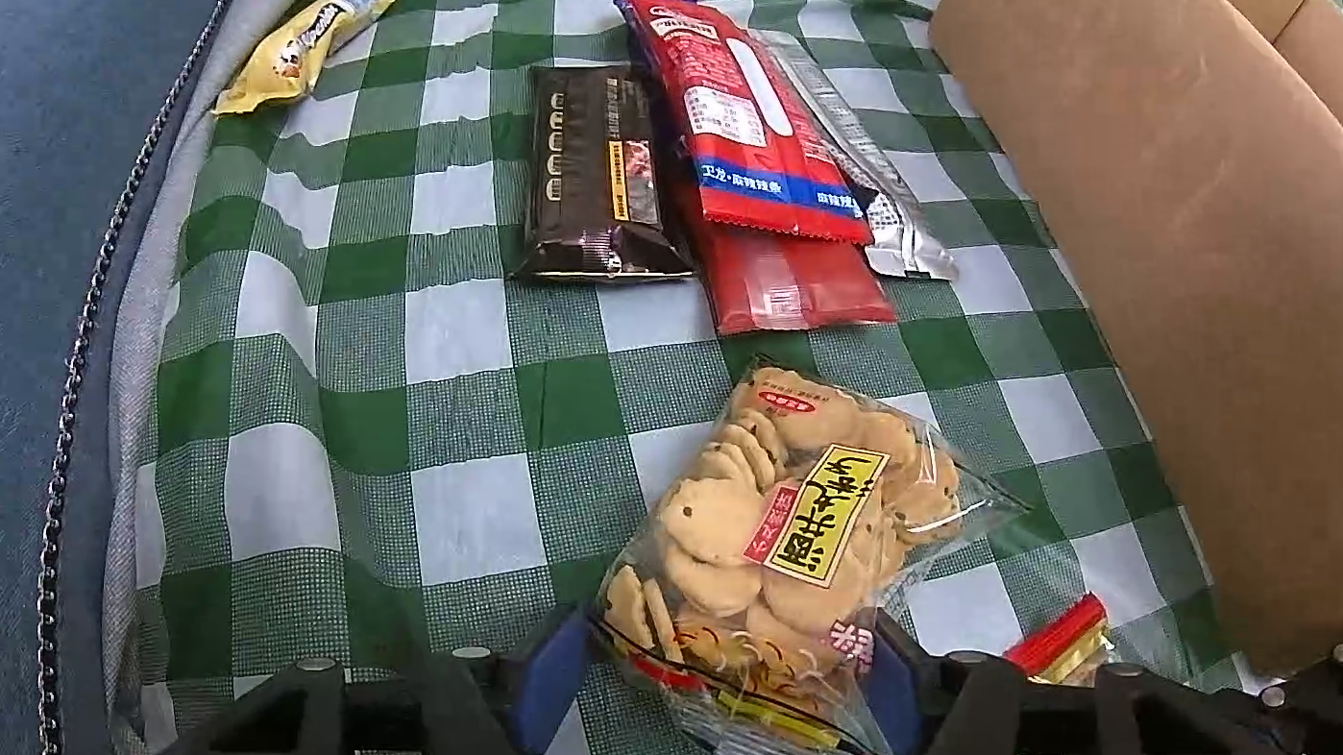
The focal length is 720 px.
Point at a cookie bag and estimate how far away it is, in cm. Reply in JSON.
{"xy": [793, 539], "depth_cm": 14.7}
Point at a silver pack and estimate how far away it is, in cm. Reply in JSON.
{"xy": [879, 193], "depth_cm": 23.6}
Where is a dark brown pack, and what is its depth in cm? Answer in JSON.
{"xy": [596, 179], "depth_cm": 21.4}
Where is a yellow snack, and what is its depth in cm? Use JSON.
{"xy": [307, 49], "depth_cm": 21.4}
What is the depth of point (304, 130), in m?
0.222
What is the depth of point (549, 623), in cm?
13.1
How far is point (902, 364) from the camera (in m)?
0.223
